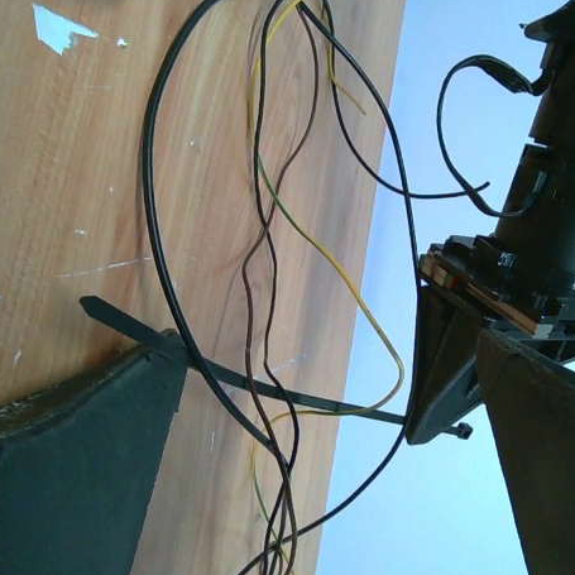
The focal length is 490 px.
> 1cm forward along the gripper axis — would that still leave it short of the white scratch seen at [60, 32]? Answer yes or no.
Yes
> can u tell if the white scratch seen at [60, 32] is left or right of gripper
Left, as far as I can tell.
